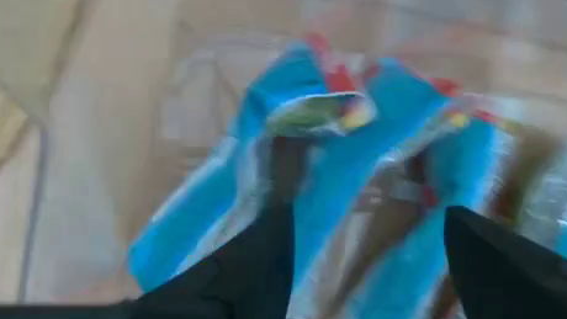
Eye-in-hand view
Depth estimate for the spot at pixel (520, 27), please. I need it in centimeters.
17.4 cm
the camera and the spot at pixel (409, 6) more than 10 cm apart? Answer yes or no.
Yes
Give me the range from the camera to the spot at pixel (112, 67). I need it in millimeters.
169 mm
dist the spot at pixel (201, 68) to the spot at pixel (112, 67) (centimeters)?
3.5 cm
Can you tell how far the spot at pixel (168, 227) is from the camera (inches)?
6.0 in
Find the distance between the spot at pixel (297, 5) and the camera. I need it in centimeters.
16.9 cm
